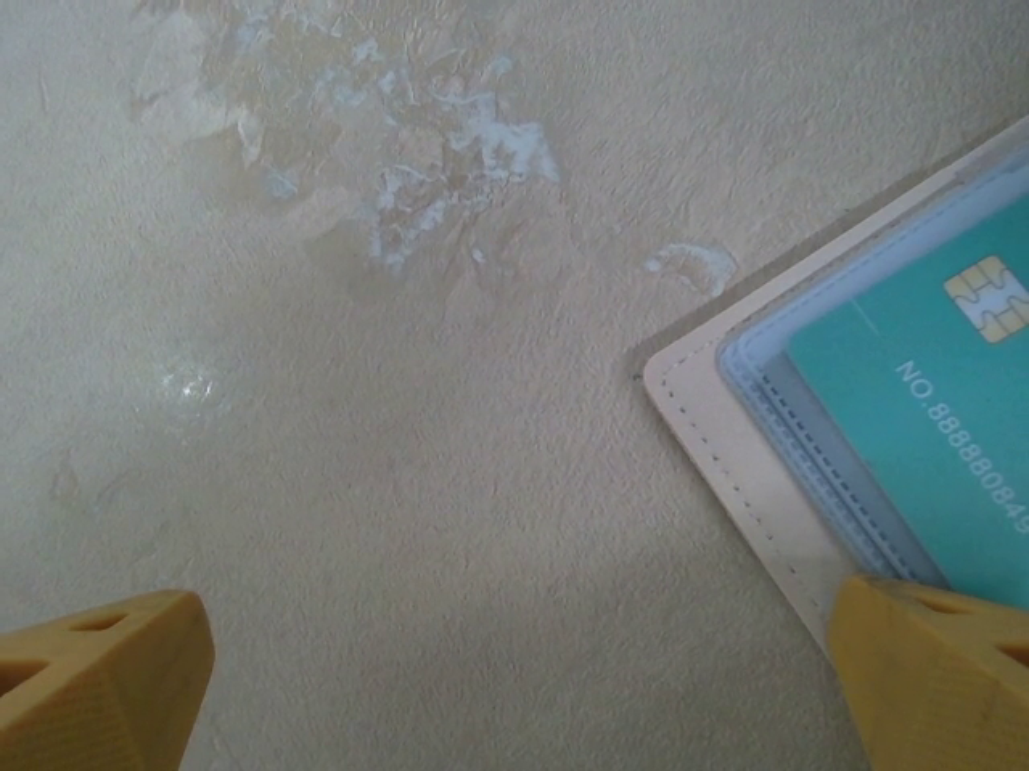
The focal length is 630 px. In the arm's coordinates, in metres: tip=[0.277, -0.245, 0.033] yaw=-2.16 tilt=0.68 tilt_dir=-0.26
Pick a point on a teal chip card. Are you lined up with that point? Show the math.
Teal chip card: at (917, 365)
Going straight down, the gripper lands at: (538, 592)
Error right in the image ≈ 0.060 m
Error up in the image ≈ 0.036 m
Image right, in the arm's axes = (cos(yaw), sin(yaw)) = (cos(-2.16), sin(-2.16)) = (-0.556, -0.831)
Image up, in the arm's axes = (-sin(yaw), cos(yaw)) = (0.831, -0.556)
Move = error right · image right + error up · image up = 0.060 · (-0.556, -0.831) + 0.036 · (0.831, -0.556) = (-0.003, -0.070) m
New position = tip + move = (0.277, -0.245) + (-0.003, -0.070) = (0.274, -0.315) m
Length of the move = √((-0.003)² + (-0.070)²) = 0.070 m
Lined up (within 0.02 m)? 0.070 ≥ 0.02, so no
